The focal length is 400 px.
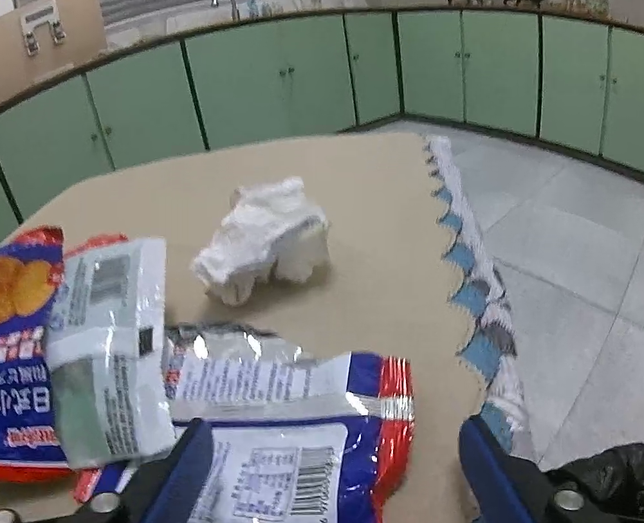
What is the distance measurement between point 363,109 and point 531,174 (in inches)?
43.18

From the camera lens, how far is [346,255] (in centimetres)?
23.0

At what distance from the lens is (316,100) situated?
6.589ft

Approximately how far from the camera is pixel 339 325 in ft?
0.598

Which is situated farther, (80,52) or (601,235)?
(80,52)

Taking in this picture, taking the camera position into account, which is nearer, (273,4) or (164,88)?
(164,88)

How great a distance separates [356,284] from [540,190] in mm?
1514

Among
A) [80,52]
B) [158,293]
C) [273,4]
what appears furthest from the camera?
[273,4]

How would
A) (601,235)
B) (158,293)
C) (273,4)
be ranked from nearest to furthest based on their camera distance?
(158,293) < (601,235) < (273,4)

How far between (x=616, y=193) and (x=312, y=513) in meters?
1.827

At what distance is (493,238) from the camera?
1.155 metres

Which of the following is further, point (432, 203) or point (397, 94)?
point (397, 94)

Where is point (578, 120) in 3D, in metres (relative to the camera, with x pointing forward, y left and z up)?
(1.606, -1.268, 0.763)

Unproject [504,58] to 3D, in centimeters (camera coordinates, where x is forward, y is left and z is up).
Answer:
(176.0, -94.5, 112.3)

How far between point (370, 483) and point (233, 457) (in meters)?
0.051

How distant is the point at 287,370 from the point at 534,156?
1.999 meters

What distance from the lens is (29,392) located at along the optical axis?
0.421 ft

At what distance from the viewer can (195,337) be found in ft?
0.589

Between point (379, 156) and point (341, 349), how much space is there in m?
0.239

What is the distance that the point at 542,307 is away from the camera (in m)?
0.869

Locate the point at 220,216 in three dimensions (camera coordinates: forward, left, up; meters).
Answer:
(0.312, 0.081, 0.038)

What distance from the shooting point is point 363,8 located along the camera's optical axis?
198.7 centimetres

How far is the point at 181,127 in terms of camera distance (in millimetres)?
1591
